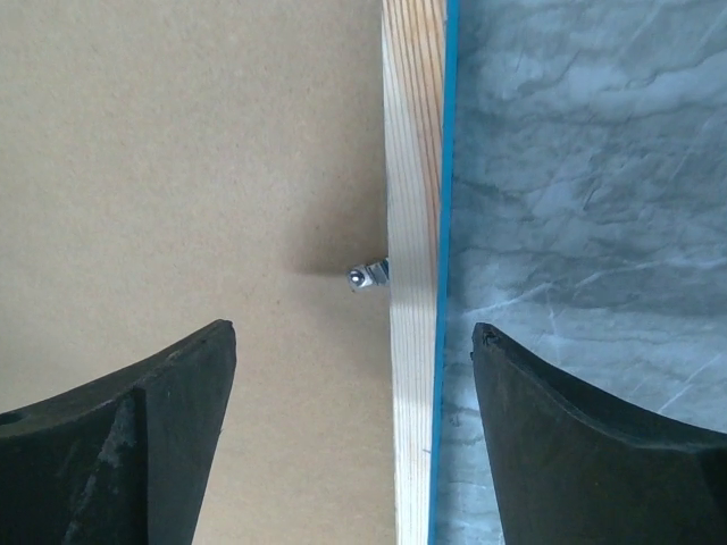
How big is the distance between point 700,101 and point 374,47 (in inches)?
3.29

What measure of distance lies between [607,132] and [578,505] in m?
0.097

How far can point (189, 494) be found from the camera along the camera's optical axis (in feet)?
0.372

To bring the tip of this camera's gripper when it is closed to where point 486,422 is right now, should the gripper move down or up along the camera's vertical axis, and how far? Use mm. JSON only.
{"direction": "down", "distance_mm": 21}

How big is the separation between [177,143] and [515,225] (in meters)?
0.116

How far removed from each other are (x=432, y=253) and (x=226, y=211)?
0.075 m

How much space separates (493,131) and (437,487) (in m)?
0.161

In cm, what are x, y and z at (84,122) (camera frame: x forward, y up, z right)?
(17.7, 5.4, -10.0)

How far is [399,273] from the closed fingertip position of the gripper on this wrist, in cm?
2.4

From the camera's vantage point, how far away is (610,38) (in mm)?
118

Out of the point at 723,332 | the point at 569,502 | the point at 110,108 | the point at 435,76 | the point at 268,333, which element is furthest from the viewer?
the point at 268,333

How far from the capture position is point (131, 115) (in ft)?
0.557

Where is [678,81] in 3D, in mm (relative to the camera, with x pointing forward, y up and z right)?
(118, 47, 77)

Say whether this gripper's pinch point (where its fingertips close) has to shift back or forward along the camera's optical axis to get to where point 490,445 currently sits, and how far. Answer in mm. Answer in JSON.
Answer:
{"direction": "back", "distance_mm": 24}

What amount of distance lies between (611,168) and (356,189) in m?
0.073

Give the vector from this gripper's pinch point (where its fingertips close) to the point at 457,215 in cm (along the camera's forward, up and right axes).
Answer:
(0.4, 3.6, 3.3)

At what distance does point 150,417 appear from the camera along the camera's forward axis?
93 millimetres

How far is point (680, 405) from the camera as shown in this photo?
0.537 feet

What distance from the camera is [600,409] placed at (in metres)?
0.081

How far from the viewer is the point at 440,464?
0.701 ft

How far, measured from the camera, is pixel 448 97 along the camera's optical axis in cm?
12.8

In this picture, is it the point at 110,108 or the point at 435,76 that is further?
the point at 110,108

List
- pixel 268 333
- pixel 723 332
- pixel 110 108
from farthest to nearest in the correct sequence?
pixel 268 333, pixel 110 108, pixel 723 332

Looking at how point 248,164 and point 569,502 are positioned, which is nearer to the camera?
point 569,502

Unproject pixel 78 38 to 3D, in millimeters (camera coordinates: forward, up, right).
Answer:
(162, 77, -94)

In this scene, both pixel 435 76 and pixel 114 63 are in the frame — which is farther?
pixel 114 63

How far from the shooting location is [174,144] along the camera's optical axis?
6.68 inches
